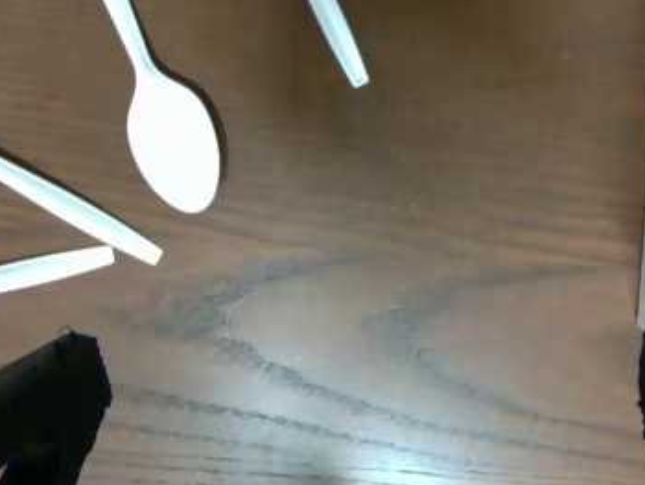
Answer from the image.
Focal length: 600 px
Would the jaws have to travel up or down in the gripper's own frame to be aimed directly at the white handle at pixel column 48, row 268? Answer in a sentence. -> In the gripper's frame, the vertical direction toward the white handle at pixel column 48, row 268 is down.
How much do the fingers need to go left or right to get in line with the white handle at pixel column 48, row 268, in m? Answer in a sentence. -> The lateral offset of the white handle at pixel column 48, row 268 from the gripper fingertips is 0.147 m to the left.
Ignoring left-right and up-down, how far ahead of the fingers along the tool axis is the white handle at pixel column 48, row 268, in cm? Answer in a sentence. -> The forward offset of the white handle at pixel column 48, row 268 from the gripper's fingertips along the gripper's pointing direction is 15.3 cm.
